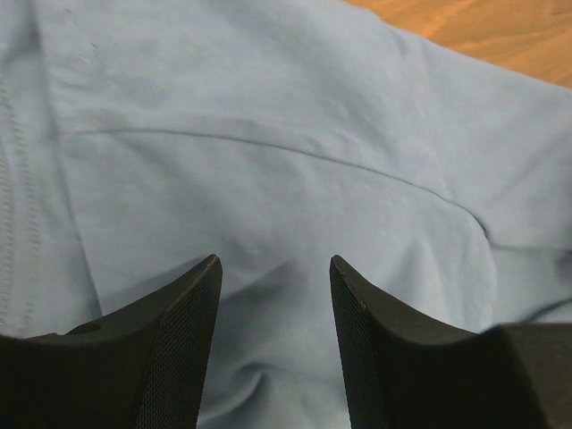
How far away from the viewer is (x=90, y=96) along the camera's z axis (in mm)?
139

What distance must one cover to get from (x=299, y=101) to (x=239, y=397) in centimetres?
14.5

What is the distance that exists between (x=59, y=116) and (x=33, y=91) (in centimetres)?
1.2

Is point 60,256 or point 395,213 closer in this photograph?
point 60,256

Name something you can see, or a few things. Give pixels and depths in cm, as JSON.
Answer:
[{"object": "cloth", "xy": [268, 133], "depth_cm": 16.2}]

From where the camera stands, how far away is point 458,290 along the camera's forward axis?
215 mm

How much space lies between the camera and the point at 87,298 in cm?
13.6

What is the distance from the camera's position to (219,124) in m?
0.156

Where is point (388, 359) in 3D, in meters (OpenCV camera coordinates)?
(0.017, 0.024, 0.060)

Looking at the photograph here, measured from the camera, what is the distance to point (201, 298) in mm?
113

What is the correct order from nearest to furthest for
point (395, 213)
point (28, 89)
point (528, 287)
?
point (28, 89), point (395, 213), point (528, 287)

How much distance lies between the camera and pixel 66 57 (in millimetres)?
135

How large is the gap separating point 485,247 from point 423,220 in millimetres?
58

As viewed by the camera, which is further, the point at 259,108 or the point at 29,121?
the point at 259,108

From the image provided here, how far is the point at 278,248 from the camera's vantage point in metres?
0.166

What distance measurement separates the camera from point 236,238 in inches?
6.21

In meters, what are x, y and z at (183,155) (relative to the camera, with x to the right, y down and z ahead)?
(-0.044, -0.026, 0.147)

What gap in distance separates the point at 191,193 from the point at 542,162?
0.248 metres
